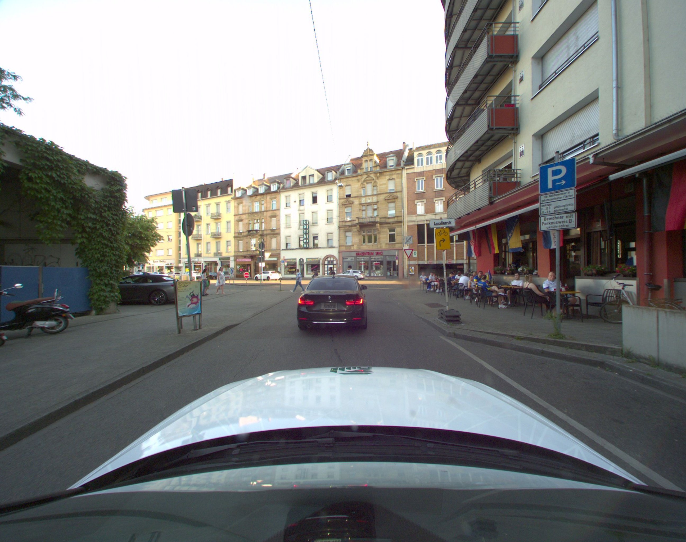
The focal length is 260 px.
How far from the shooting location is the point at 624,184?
6.50 m

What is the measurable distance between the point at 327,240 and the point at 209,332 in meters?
37.9

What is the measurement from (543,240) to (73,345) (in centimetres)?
1306

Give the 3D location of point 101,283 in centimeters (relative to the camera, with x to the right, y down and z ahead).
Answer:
(-839, 46, 874)

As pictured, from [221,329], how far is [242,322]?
58.6 inches

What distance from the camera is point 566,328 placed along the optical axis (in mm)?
5887

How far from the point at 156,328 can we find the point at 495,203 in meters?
11.9

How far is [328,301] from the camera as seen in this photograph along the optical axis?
236 inches

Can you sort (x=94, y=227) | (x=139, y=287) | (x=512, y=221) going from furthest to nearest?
1. (x=139, y=287)
2. (x=512, y=221)
3. (x=94, y=227)

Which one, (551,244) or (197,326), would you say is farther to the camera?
(551,244)

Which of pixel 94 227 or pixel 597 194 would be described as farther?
pixel 94 227

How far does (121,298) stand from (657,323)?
14.3 meters

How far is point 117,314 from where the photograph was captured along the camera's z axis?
913cm

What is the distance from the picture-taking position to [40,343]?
17.0ft

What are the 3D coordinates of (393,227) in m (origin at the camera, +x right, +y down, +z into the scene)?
(6.96, -6.36, 39.38)

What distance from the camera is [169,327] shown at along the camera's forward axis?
6.90m

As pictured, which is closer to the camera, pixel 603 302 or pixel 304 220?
pixel 603 302

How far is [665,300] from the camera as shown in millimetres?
5137

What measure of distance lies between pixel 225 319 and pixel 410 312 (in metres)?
6.42

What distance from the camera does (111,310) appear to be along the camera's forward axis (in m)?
9.21

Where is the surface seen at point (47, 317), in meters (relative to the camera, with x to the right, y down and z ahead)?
(-6.86, 1.09, 5.87)

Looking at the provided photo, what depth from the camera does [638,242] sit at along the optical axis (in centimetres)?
621

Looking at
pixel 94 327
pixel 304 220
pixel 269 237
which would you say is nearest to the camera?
pixel 94 327
